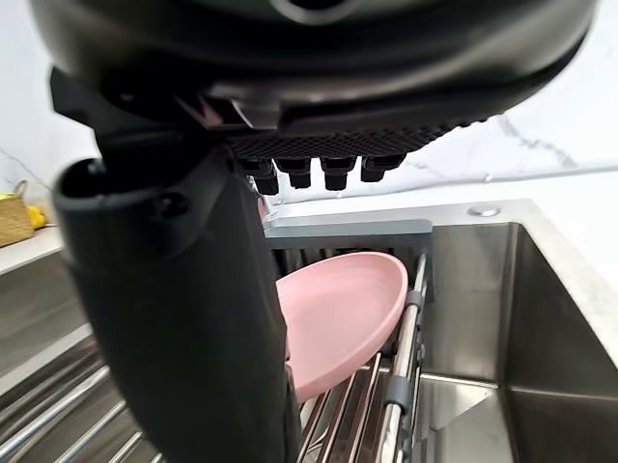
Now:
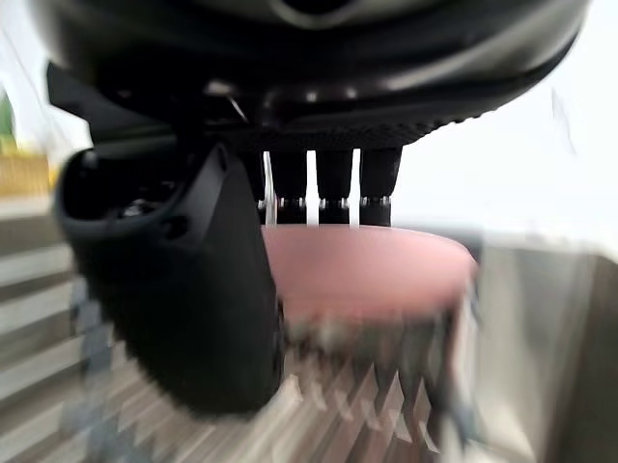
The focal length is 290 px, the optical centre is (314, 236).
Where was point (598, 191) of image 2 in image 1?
[538, 154]
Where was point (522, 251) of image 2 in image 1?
[470, 233]
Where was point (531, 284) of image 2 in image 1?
[479, 258]
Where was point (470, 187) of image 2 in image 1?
[431, 166]
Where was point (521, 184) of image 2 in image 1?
[474, 158]
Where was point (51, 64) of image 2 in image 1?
on the gripper
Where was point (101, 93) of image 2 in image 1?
on the gripper
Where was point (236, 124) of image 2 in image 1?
on the gripper
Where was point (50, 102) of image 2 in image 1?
on the gripper
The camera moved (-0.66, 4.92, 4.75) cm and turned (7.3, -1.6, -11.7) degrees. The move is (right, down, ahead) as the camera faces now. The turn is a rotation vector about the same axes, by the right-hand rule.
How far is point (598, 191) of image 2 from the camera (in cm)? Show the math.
Same point in image 1: (538, 154)
Lens distortion: small
With the camera's turn undone = (538, 154) rotated by (-7.3, 1.6, 11.7) degrees = (555, 239)
Disparity in y = 239 − 191 = 48 px
Pixels from centre = 239 − 236 = 3 px
Depth = (focal length × move down − pixels from centre × move ahead) ÷ disparity = (290 × 4.92 − 3 × 4.75) ÷ 48 = (1426.8 − 14.25) ÷ 48 = 1412.55 ÷ 48 = 29.4 cm
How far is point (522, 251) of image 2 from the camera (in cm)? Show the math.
Same point in image 1: (470, 233)
Lens distortion: small
With the camera's turn undone = (470, 233) rotated by (-7.3, 1.6, 11.7) degrees = (476, 304)
Disparity in y = 304 − 251 = 53 px
Pixels from centre = 304 − 236 = 68 px
Depth = (focal length × move down − pixels from centre × move ahead) ÷ disparity = (290 × 4.92 − 68 × 4.75) ÷ 53 = (1426.8 − 323) ÷ 53 = 1103.8 ÷ 53 = 20.8 cm
